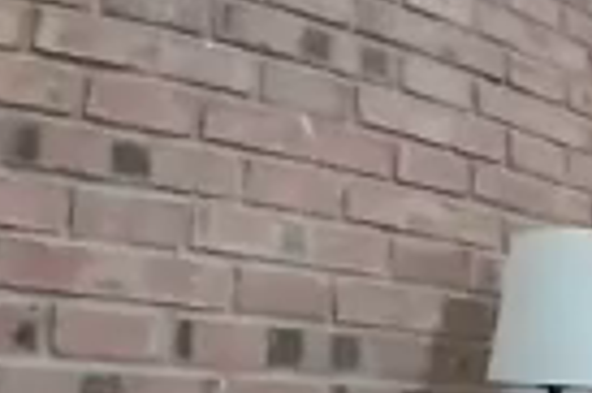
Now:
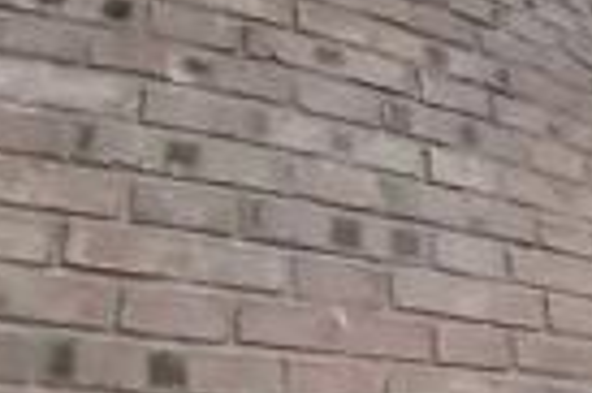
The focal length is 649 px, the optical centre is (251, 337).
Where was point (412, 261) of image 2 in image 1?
[381, 80]
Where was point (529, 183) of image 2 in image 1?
[504, 21]
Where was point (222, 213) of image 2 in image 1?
[194, 12]
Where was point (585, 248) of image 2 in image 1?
[552, 92]
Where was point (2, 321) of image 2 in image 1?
out of view
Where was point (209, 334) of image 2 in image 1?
[174, 128]
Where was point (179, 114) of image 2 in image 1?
out of view
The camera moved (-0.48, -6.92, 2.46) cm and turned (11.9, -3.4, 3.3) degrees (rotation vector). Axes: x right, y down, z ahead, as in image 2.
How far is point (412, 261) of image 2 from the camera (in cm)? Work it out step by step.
Match in image 1: (381, 80)
Lens distortion: too large to triangulate
Estimated depth ≈ 75.1 cm
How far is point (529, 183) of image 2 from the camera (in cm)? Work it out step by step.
Match in image 1: (504, 21)
Lens distortion: too large to triangulate
Estimated depth ≈ 84.8 cm
